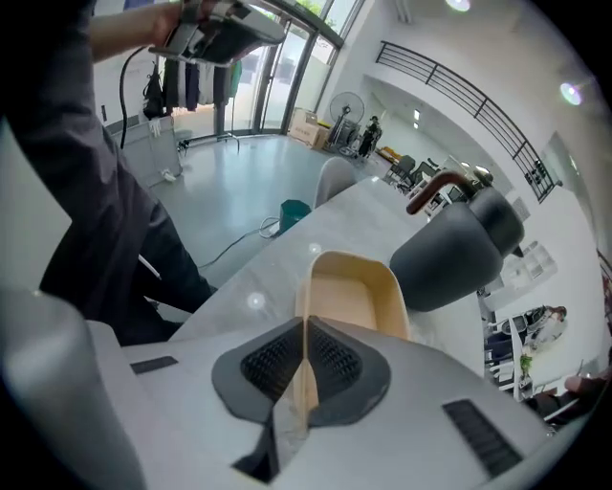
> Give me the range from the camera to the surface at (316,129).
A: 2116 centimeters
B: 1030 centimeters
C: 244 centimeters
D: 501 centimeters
C: 244 centimeters
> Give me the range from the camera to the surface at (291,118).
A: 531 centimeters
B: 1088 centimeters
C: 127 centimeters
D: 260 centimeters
D: 260 centimeters
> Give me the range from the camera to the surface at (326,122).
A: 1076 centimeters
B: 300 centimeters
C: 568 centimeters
B: 300 centimeters
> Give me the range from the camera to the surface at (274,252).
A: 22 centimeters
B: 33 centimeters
A: 22 centimeters
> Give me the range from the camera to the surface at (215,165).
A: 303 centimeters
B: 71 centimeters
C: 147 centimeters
C: 147 centimeters
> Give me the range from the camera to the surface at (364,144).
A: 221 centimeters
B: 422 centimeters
B: 422 centimeters
